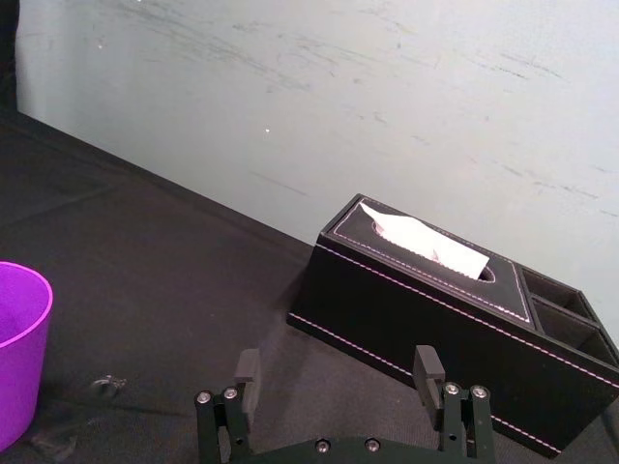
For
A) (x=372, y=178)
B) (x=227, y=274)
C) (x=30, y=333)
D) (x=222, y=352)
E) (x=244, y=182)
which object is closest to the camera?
(x=30, y=333)

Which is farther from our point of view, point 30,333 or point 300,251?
point 300,251

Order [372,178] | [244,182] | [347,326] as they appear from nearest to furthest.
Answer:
[347,326] → [372,178] → [244,182]

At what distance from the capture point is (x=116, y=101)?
81.1 cm

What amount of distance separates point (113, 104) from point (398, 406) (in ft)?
2.733

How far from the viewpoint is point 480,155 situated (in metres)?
0.631

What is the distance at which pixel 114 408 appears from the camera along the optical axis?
227mm

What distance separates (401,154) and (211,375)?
52.2 centimetres

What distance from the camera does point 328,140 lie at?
0.701m

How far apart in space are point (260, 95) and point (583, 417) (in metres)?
0.659

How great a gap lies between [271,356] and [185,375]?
0.225 feet

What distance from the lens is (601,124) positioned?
0.565 m

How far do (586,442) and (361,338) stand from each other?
220 millimetres

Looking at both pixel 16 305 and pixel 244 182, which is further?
pixel 244 182

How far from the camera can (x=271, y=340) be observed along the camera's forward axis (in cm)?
31.6

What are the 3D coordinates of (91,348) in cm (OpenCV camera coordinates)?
(-15.1, 7.5, 25.7)

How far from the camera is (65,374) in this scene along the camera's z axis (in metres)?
0.236

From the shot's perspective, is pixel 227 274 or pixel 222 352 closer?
pixel 222 352

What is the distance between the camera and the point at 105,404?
0.746 feet

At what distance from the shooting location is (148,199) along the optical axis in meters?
0.450

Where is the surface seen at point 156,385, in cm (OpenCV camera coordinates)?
(-10.3, 9.7, 24.9)

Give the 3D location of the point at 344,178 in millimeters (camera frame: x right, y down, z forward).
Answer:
(59, -112, 717)

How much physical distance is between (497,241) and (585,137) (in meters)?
0.206
